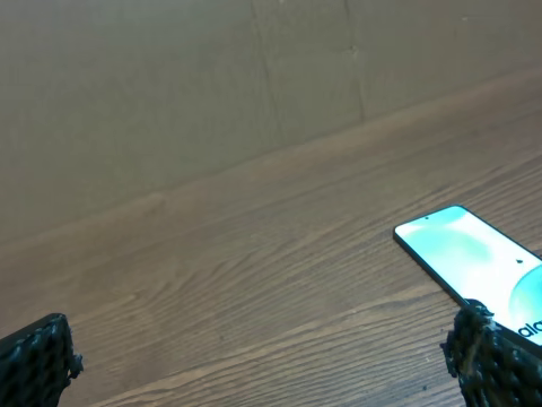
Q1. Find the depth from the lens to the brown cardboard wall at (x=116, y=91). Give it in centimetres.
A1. I'd say 53.8 centimetres.

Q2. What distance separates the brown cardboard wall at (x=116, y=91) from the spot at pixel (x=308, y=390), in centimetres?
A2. Around 48.5 centimetres.

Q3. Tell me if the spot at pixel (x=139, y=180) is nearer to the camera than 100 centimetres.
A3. Yes

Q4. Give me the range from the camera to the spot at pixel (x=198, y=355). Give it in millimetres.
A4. Approximately 302 millimetres.

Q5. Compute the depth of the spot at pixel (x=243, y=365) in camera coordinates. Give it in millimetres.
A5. Maybe 284 millimetres.

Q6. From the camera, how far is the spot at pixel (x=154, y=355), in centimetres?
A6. Roughly 31.3 centimetres.

